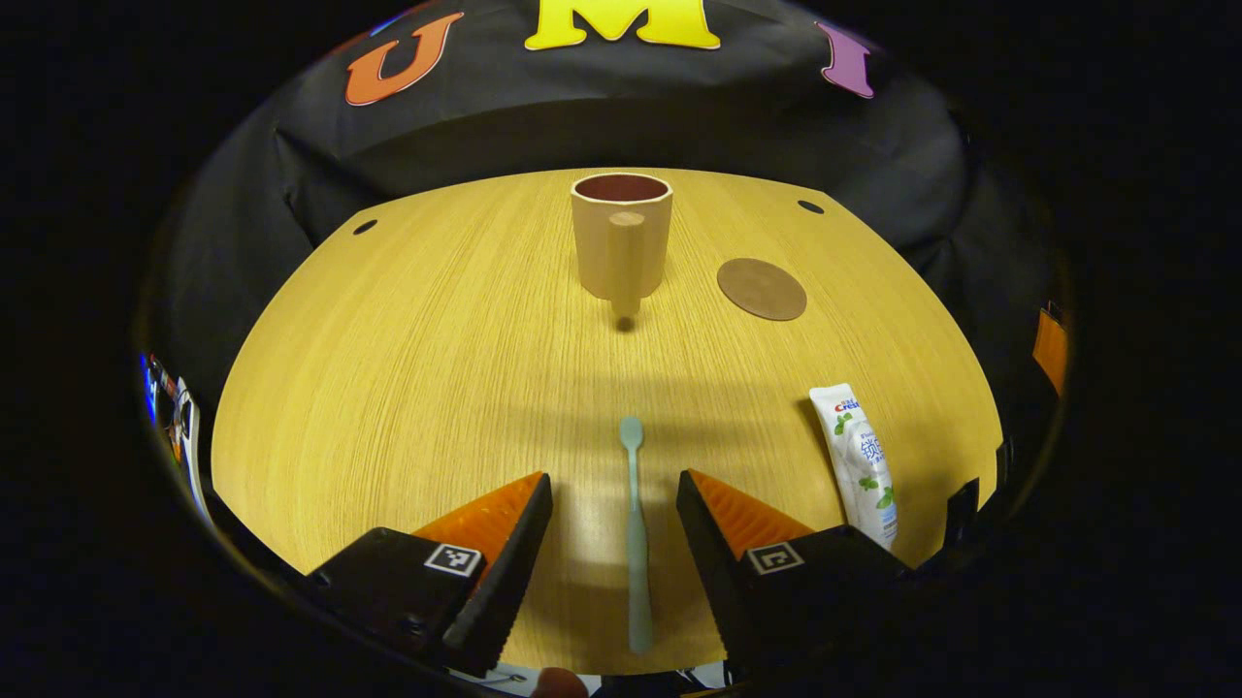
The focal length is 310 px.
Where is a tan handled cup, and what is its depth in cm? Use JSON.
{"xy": [618, 192], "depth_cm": 22.6}
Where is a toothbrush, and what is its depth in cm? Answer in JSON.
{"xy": [632, 428], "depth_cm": 16.7}
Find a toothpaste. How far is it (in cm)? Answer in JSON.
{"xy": [860, 466], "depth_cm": 12.3}
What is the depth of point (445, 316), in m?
0.221
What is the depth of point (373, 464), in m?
0.140
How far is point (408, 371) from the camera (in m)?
0.187
